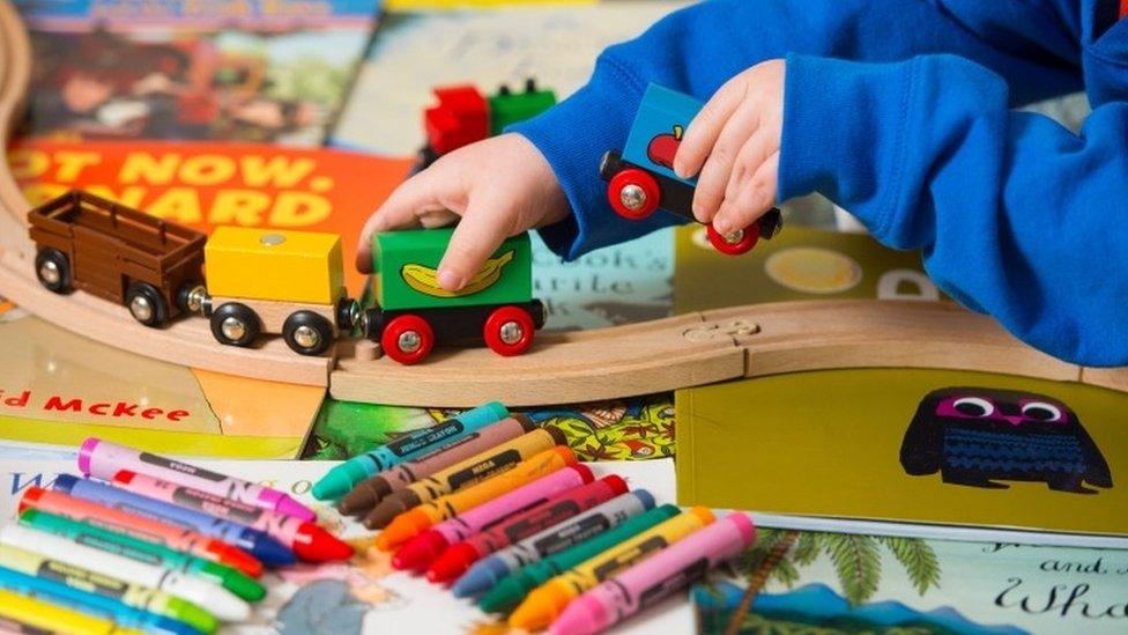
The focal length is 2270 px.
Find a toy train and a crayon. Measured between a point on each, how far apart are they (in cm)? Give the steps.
Toy train: at (281, 280), depth ≈ 94.4 cm
Crayon: at (145, 551), depth ≈ 81.2 cm
Difference in the image plane ≈ 10.4 cm
Depth difference = 94.4 − 81.2 = 13.2 cm
Total distance = √(difference in the image plane² + depth difference²) = √(10.4² + 13.2²) = 16.8 cm
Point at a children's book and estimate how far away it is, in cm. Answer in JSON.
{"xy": [216, 183], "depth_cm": 114.2}
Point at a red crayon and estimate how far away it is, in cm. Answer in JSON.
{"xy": [139, 529], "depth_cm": 82.6}
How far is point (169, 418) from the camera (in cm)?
93.2
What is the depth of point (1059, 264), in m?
0.891
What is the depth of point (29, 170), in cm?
115.8
